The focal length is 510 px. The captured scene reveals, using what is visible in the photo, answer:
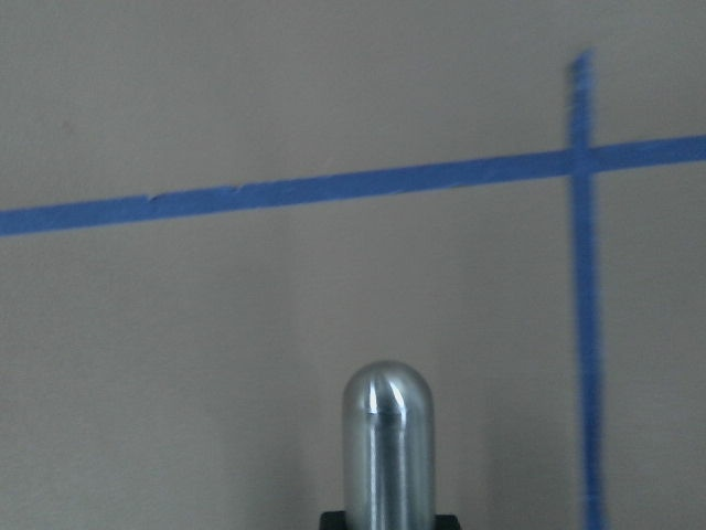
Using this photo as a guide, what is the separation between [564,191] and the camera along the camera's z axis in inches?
7.97

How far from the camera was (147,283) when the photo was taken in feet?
0.664

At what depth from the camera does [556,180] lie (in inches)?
7.96

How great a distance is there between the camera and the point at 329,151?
0.655ft

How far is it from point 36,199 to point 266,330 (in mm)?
103

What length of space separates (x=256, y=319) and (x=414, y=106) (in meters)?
0.104

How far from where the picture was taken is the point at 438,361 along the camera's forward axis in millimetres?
206

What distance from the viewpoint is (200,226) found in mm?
201

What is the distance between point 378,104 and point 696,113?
0.125 meters

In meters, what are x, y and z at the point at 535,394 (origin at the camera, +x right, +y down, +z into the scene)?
(0.074, 0.051, 0.208)

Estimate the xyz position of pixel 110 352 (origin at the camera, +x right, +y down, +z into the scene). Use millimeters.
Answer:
(-97, 34, 204)

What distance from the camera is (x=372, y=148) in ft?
0.656

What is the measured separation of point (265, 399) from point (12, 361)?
0.334 feet

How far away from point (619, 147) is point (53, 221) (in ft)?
0.733

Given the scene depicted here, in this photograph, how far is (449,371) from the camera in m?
0.207

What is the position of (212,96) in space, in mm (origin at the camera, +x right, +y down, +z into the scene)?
(-54, -66, 197)

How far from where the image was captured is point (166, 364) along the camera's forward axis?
205 mm

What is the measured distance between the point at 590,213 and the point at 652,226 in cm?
2.6
